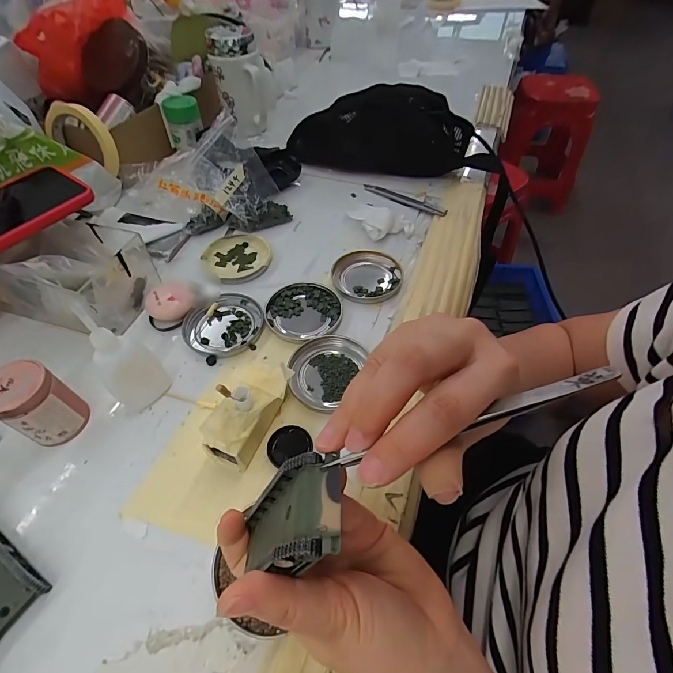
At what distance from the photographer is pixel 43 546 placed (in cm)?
26.3

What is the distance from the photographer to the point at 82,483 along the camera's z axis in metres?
0.290

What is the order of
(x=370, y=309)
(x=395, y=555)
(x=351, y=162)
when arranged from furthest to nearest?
(x=351, y=162)
(x=370, y=309)
(x=395, y=555)

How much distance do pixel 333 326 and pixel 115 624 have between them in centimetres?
27.7

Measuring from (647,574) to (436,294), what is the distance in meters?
0.282

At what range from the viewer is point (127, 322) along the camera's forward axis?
1.259 feet

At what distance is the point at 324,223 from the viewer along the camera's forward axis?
0.498m

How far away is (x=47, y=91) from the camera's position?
0.558m

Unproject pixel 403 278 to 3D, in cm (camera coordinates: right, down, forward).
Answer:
(7.5, -6.5, 41.7)

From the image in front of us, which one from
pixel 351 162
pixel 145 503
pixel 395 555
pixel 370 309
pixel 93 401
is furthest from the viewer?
pixel 351 162

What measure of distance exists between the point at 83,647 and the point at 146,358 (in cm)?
19.1

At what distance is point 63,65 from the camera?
1.726 ft

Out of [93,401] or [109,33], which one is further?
[109,33]

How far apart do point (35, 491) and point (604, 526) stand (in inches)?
15.20

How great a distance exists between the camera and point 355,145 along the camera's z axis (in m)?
0.585

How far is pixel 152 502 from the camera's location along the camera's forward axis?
0.281m

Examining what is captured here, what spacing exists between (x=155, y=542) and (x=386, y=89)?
23.27 inches

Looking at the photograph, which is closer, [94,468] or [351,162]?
[94,468]

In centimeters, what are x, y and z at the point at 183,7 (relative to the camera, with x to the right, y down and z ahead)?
(-27.4, -58.9, 66.6)

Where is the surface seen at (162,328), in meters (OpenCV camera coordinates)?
(-0.177, -0.008, 0.380)

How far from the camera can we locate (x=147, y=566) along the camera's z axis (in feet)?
0.839

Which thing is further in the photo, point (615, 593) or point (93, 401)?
point (93, 401)

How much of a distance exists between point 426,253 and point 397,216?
6.6 cm
